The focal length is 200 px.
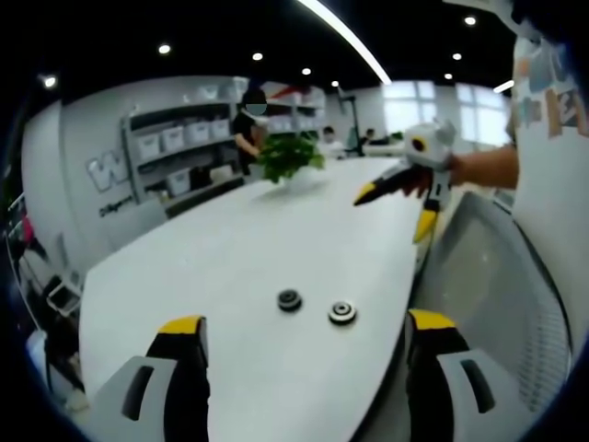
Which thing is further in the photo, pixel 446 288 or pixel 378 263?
pixel 378 263

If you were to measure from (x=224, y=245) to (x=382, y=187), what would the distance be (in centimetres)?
48.4

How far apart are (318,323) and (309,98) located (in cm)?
435.9

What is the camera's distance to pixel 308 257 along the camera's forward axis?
0.45m

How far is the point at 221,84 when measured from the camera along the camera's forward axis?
244.8cm

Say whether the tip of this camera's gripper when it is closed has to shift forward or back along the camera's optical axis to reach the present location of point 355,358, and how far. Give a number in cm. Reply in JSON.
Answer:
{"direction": "forward", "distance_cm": 9.8}

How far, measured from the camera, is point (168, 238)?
2.338 ft

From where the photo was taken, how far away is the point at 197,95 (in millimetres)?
1795

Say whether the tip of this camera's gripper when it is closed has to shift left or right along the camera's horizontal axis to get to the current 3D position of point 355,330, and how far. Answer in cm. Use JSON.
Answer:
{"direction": "right", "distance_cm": 7.6}

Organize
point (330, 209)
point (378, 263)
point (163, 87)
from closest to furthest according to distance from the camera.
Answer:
point (378, 263) < point (330, 209) < point (163, 87)

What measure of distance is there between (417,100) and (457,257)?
16.866 ft

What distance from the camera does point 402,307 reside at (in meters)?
0.27

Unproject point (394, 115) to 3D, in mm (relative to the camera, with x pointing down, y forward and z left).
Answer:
(-2762, 3919, -2289)

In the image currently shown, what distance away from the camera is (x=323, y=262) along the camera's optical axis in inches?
16.65

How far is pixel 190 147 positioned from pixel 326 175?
1602 millimetres

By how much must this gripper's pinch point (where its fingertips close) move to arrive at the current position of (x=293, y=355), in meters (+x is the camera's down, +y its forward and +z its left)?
(0.123, 0.118, 0.016)

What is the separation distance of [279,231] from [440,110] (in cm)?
508.5

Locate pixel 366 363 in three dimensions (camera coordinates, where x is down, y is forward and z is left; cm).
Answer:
(18.0, 20.3, -8.5)

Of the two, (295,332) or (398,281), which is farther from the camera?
(398,281)

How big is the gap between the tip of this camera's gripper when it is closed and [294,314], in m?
0.21

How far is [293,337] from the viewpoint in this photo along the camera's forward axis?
0.26m

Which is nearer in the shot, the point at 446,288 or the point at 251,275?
the point at 446,288

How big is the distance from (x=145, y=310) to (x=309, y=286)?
0.40 meters

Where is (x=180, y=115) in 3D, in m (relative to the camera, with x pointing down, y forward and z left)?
(-1.400, 1.827, 1.530)

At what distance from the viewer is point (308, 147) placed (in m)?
0.88

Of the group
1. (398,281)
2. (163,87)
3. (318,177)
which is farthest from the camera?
(163,87)

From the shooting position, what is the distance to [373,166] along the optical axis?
4.439 feet
